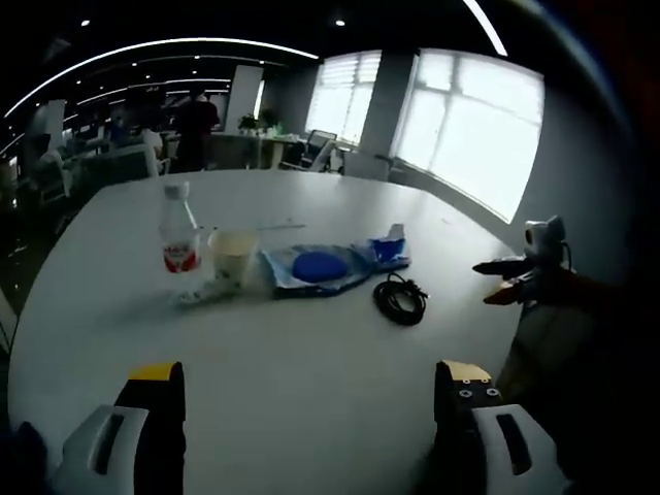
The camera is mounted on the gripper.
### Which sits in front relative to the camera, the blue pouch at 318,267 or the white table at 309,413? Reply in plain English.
The white table sits closer.

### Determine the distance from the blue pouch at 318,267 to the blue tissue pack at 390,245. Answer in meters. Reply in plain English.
About 0.189 metres apart.

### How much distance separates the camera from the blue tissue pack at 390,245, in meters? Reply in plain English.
Maybe 0.481 metres.

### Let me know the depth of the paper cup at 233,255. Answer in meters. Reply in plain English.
0.310 metres from the camera.

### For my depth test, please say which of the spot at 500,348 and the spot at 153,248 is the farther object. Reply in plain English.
It would be the spot at 153,248.

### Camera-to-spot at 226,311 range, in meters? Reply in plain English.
Roughly 0.298 metres from the viewpoint.

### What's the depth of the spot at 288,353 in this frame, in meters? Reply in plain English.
About 0.267 metres.

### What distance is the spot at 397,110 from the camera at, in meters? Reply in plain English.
That's 2.303 metres.

